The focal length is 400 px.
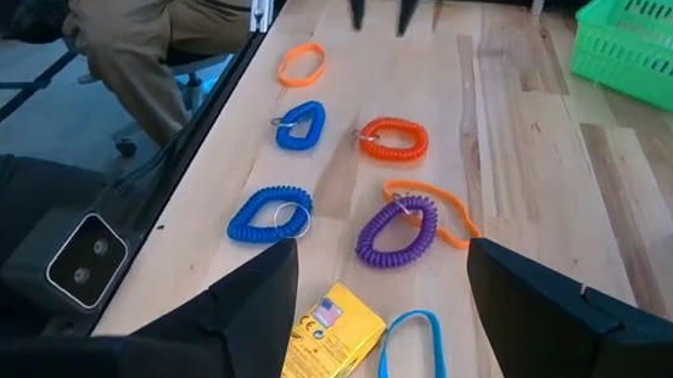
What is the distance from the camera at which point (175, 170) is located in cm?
31.3

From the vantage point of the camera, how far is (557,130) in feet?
1.07

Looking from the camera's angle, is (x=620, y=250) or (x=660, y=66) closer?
(x=620, y=250)

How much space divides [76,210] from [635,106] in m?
0.44

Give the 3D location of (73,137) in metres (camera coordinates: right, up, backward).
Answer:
(-0.966, 0.189, -1.482)

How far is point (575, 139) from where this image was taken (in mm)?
320

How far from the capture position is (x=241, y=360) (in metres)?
0.07

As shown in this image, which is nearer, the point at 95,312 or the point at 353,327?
the point at 353,327

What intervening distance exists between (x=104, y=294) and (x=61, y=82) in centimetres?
188.4

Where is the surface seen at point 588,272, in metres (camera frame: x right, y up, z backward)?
(0.160, -0.053, -0.242)

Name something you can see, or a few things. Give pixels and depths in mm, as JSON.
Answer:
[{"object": "seated person", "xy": [140, 16], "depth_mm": 933}]

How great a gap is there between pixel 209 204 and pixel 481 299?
0.23 metres

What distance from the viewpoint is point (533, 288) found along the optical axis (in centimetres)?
7.3

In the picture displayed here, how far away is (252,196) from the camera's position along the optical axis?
0.935 ft

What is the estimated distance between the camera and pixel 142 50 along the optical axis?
3.106ft

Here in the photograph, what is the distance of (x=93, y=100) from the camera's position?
63.89 inches

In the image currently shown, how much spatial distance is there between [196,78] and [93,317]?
1.29 metres

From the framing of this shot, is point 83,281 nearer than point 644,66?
Yes
